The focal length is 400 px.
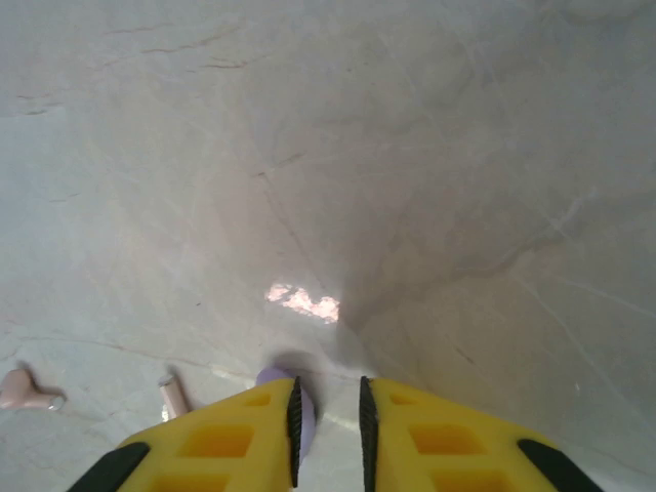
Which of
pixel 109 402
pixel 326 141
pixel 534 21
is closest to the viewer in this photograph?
pixel 534 21

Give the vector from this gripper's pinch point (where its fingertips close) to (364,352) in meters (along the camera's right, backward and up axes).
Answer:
(0.008, -0.004, 0.010)

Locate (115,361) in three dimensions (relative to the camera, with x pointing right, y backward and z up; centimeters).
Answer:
(-7.6, -14.6, -4.2)

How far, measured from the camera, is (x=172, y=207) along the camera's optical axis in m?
0.109

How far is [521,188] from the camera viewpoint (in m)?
0.071

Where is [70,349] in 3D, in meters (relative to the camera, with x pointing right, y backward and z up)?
(-0.099, -0.157, -0.040)

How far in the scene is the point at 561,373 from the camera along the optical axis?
3.08 inches

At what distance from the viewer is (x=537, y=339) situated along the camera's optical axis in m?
0.078

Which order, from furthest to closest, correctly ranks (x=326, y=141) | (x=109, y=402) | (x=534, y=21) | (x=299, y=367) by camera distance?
1. (x=109, y=402)
2. (x=299, y=367)
3. (x=326, y=141)
4. (x=534, y=21)

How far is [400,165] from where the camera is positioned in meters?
0.079

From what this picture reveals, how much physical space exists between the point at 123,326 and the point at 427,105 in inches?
4.73

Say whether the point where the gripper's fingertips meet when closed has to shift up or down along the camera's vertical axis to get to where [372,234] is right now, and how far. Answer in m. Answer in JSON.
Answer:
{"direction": "up", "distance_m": 0.038}

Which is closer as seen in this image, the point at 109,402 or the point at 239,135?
the point at 239,135

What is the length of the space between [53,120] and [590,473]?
0.163m

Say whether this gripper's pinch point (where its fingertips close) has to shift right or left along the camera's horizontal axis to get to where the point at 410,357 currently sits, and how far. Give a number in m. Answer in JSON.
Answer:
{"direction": "right", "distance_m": 0.018}

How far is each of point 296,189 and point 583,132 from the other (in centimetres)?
5.5

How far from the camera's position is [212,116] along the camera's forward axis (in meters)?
0.094

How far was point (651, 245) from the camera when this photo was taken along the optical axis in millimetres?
65

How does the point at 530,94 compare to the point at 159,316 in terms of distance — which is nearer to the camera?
the point at 530,94

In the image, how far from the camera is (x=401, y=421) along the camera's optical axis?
68mm

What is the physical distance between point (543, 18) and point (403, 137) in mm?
28

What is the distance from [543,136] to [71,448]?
22.6cm

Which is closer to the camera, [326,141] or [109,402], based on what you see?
[326,141]

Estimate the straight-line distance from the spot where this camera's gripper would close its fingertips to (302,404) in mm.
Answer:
19

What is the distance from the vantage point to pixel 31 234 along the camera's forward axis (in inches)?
5.62

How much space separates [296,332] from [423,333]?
0.109 feet

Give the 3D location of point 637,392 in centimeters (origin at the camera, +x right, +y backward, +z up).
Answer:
(5.8, -7.3, -2.7)
